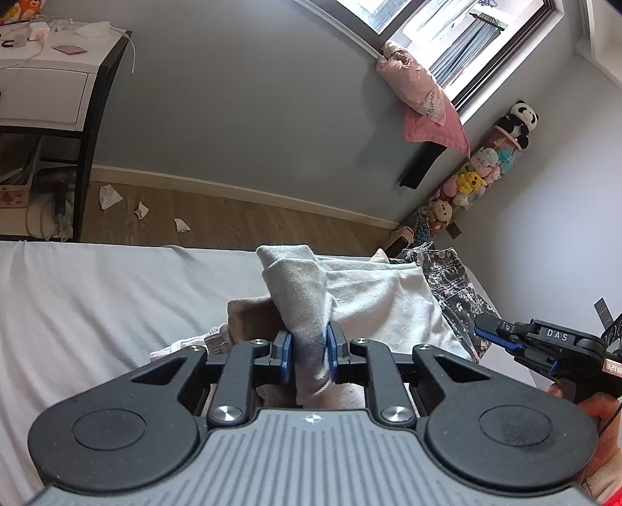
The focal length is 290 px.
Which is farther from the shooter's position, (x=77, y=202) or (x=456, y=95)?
(x=456, y=95)

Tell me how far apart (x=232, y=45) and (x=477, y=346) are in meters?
1.07

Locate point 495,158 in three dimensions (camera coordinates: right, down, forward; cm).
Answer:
(124.4, -67.5, 164.0)

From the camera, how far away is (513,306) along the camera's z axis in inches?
66.25

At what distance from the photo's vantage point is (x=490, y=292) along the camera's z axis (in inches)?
71.83

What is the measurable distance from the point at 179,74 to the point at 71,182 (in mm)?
496

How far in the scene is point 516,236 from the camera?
1.71 meters

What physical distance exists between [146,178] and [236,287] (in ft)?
2.96

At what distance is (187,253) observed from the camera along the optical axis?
1.347 feet

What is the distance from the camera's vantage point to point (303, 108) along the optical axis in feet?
3.53

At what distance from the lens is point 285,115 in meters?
1.07

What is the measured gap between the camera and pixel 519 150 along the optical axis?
155.8cm

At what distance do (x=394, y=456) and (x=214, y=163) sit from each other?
49.00 inches

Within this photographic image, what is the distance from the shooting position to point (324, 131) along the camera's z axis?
1.22 m

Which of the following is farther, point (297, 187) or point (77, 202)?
point (297, 187)

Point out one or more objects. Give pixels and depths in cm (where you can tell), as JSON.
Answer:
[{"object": "grey garment", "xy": [373, 300]}, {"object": "bed", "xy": [97, 296], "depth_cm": 27.7}]

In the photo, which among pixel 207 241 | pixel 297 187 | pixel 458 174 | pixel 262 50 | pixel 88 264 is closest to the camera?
pixel 88 264

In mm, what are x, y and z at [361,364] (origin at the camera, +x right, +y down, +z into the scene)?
(17, 38, 96)
